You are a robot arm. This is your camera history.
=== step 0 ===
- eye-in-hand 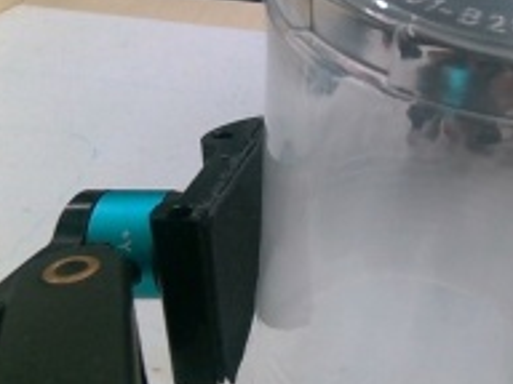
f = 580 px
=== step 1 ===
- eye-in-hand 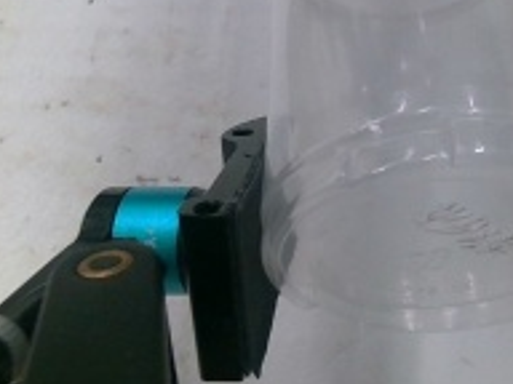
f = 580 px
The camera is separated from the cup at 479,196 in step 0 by 64 mm.
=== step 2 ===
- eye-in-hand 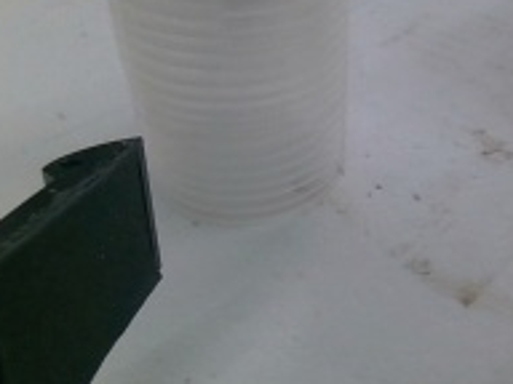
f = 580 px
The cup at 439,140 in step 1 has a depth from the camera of 74 mm.
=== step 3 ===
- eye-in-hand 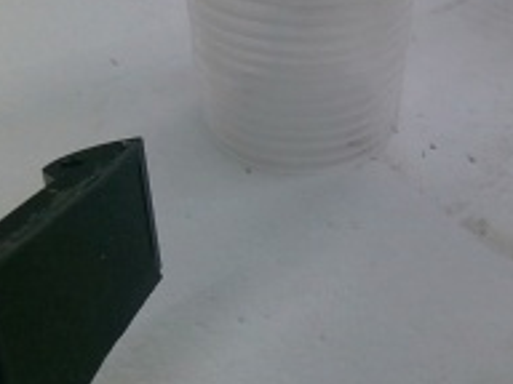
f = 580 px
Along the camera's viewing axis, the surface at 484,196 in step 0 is 64 mm out.
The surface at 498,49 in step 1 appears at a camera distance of 77 mm.
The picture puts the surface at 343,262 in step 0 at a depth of 77 mm.
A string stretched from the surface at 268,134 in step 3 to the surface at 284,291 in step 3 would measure 52 mm.
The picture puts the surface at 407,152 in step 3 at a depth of 191 mm.
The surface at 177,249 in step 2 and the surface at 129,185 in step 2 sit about 99 mm from each other.
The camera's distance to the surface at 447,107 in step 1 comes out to 75 mm.
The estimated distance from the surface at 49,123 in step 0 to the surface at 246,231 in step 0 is 372 mm.
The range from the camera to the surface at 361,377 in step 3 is 132 mm.
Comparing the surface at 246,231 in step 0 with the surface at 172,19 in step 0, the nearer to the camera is the surface at 246,231 in step 0.
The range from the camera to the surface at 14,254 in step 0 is 333 mm.
